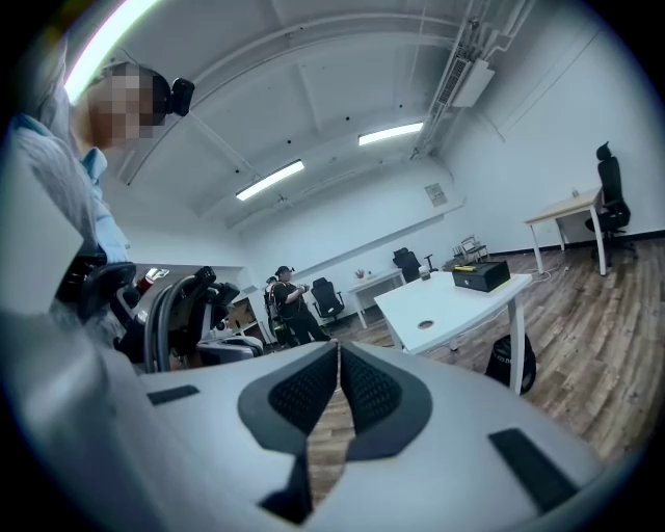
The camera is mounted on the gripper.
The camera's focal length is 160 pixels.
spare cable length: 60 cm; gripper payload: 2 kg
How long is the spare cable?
The spare cable is 60 cm long.
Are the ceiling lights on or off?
Switched on
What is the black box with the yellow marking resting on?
It's on top of a white table.
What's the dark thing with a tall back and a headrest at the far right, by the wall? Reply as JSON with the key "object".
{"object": "office chair"}
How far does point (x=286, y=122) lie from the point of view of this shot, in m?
1.84
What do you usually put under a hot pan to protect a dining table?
A trivet
